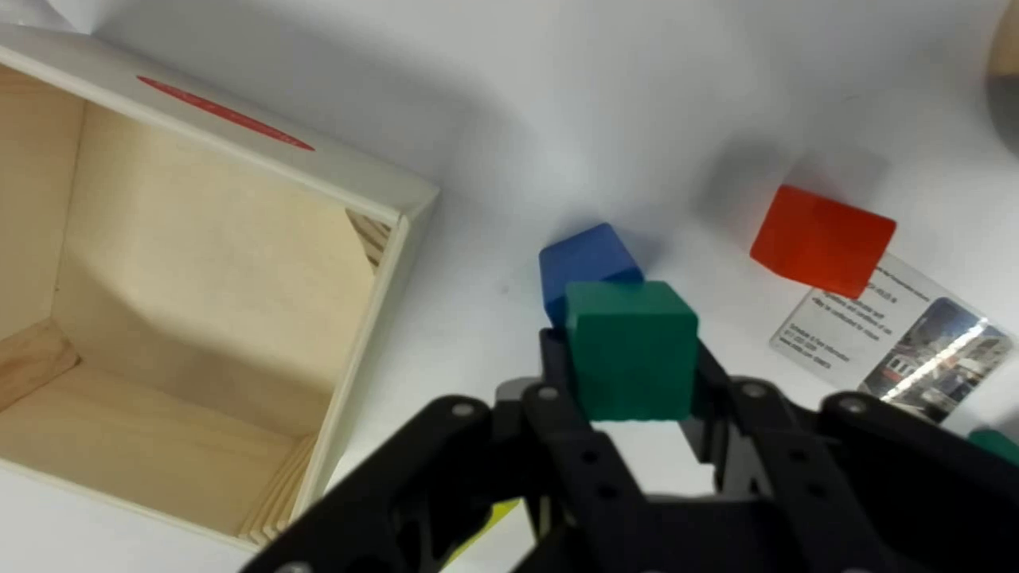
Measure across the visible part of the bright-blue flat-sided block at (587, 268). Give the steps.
Real size ≈ 3.1 cm
Edge pixels: (542, 295), (625, 246)
Apparent size = √((625 - 542)² + (295 - 246)²) = 96 px
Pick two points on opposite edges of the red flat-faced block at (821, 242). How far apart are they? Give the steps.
Real size ≈ 2.9 cm
Edge pixels: (807, 285), (836, 200)
Apparent size = √((836 - 807)² + (285 - 200)²) = 90 px
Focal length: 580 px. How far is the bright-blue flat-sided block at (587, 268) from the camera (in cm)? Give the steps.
Depth = focal length × real size / apparent size = 580 × 3.1 / 96 = 18.7 cm
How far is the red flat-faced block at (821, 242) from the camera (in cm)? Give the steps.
Depth = focal length × real size / apparent size = 580 × 2.9 / 90 = 18.7 cm
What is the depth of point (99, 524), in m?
0.281
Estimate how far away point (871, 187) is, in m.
0.213
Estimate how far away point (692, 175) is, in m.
0.214
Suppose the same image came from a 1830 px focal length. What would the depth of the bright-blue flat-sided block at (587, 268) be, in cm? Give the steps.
Depth = focal length × real size / apparent size = 1830 × 3.1 / 96 = 59.1 cm
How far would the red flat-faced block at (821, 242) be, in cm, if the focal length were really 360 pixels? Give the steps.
Depth = focal length × real size / apparent size = 360 × 2.9 / 90 = 11.6 cm
